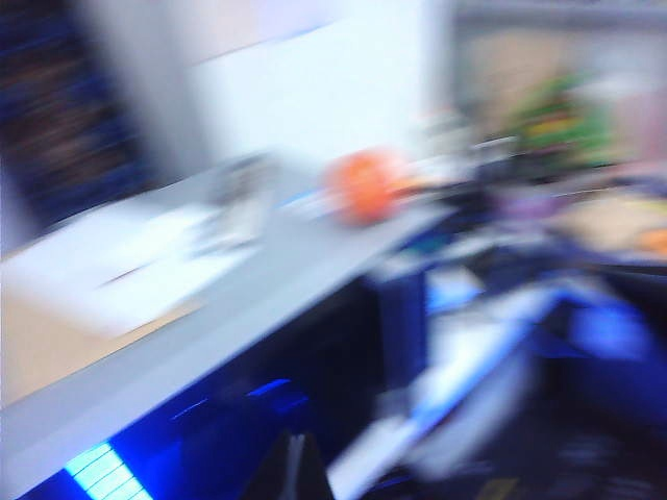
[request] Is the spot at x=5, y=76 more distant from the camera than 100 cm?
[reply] No
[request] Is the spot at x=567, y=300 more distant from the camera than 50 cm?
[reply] Yes
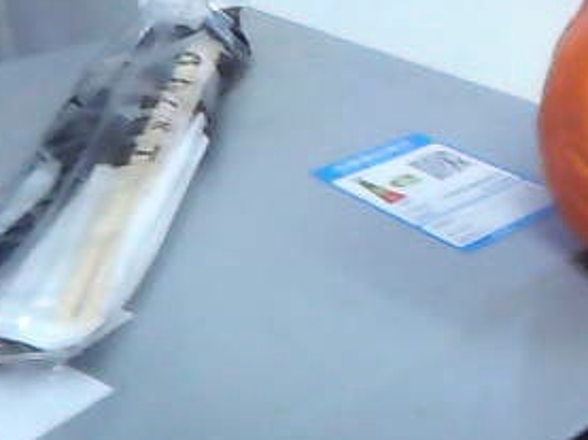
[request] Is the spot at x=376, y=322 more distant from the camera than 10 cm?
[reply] Yes
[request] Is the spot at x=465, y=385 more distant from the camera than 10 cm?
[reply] Yes
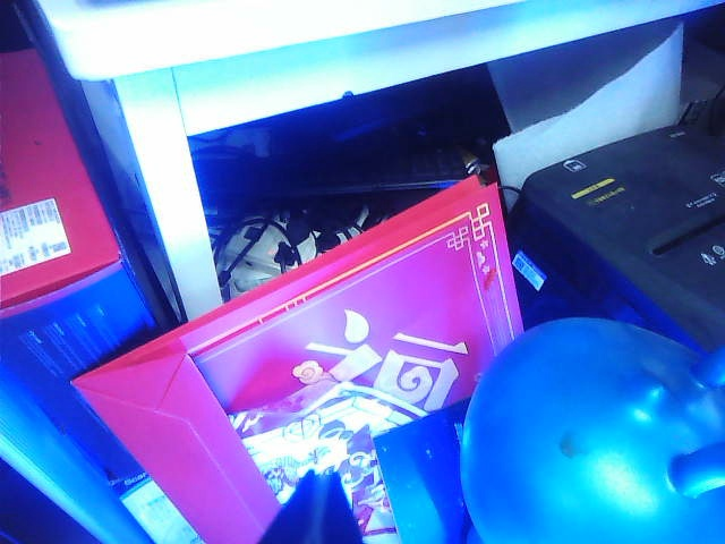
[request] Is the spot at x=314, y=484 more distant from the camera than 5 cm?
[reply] Yes
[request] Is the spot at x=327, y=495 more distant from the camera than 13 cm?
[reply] No
